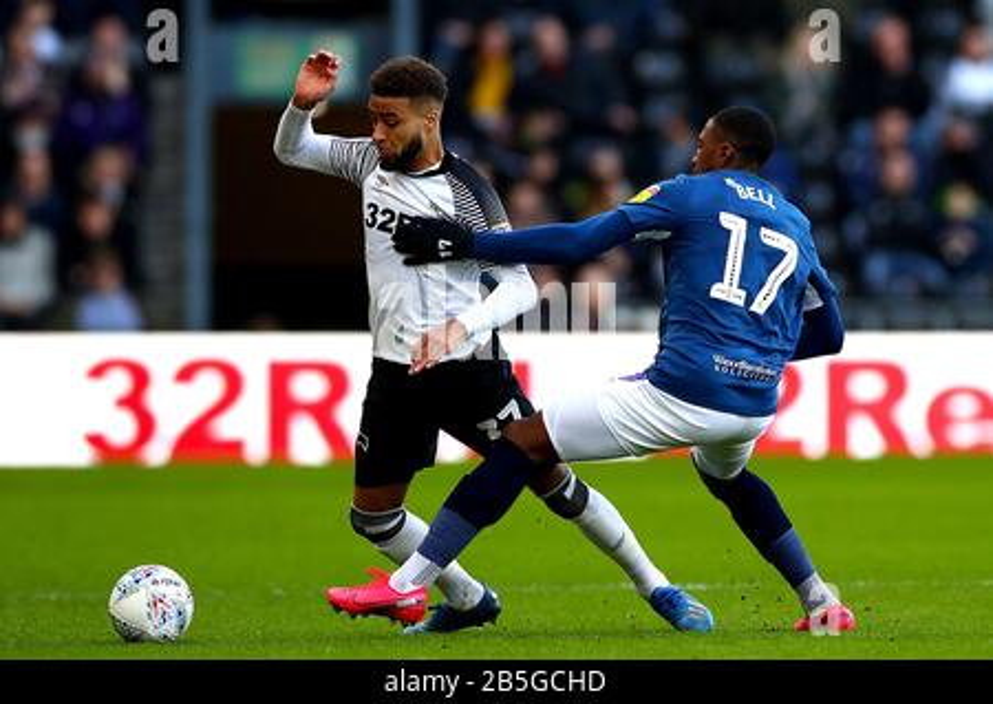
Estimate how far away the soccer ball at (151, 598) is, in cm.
896.1
